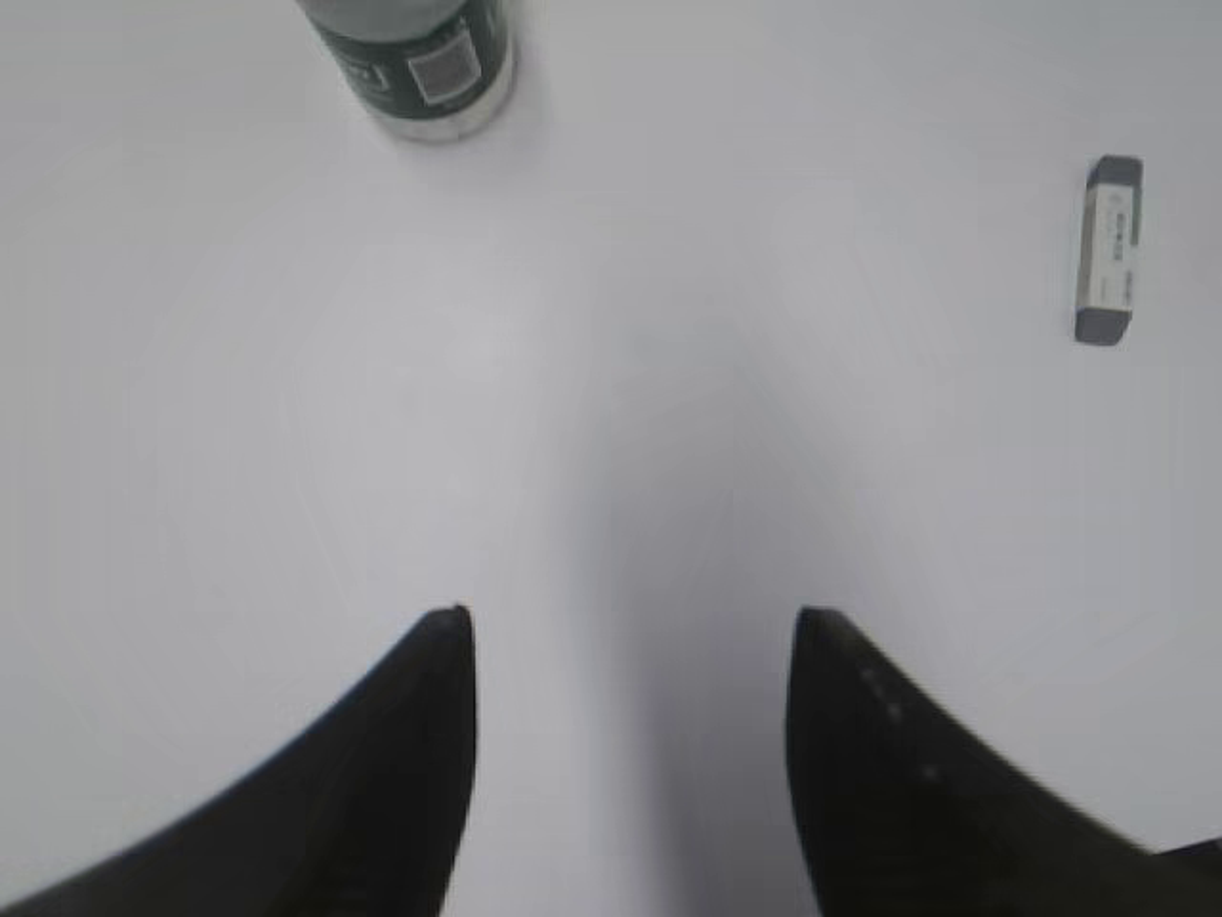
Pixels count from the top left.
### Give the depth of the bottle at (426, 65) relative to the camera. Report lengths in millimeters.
287

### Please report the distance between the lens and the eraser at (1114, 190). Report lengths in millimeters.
336

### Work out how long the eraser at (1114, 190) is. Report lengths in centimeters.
7

